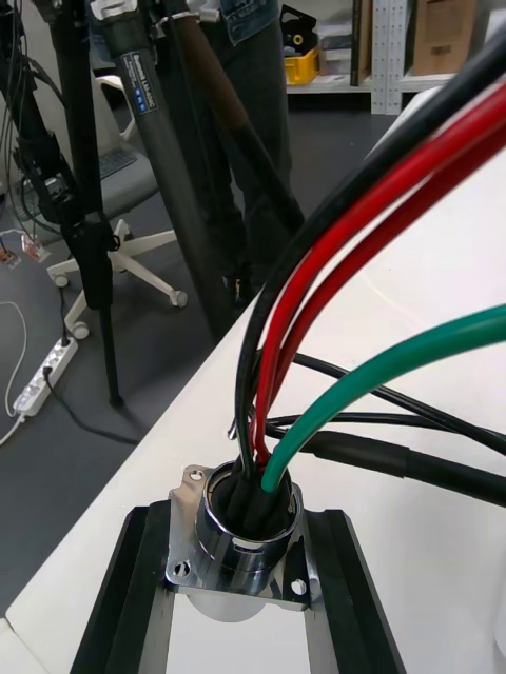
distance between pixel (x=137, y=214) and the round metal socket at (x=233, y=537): 210.8 cm
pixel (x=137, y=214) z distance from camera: 202.1 cm
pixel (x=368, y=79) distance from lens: 222.9 cm
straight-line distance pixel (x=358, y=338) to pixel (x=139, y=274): 128.5 cm
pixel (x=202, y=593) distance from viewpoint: 8.6 cm
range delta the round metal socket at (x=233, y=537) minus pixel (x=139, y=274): -143.6 cm
